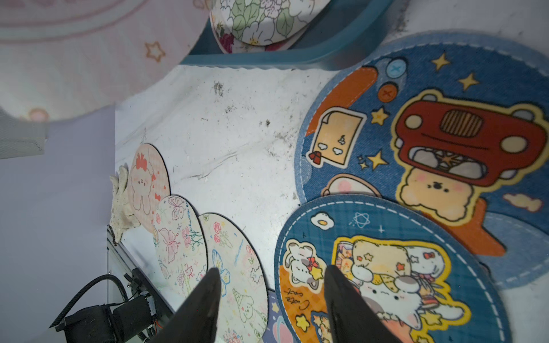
Would rotating the camera to the right push the blue-and-orange kitten coaster near [386, 281] further from the centre of view?
A) no
B) yes
Answer: A)
Compared with panning right, does panning the camera left carry less or more chance of the blue car coaster near [445, 133] blocking the middle of the view?
A) more
B) less
Answer: B)
Which direction, right or left, would you tug the blue car coaster near [445, 133] to get it farther from the middle of the image?
A) left
B) right
Answer: B)
